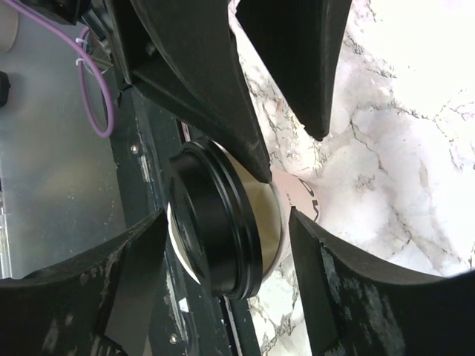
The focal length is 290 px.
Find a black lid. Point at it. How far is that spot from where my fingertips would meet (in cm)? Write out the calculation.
Where the fingertips would meet: at (227, 218), depth ≈ 14.9 cm
Black lid: at (211, 211), depth ≈ 12.5 cm
Ahead = object depth - fingertip depth = 12.5 - 14.9 = -2.4 cm
Right of the fingertips ≈ -0.6 cm
Down from the fingertips ≈ -0.6 cm
Distance = √(ahead² + right² + down²) = √((-2.4)² + (-0.6)² + (-0.6)²) = 2.5 cm
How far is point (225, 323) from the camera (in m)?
0.31
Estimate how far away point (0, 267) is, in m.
0.60
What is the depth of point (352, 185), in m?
0.24
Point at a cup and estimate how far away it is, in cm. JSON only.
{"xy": [228, 218], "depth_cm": 12.6}
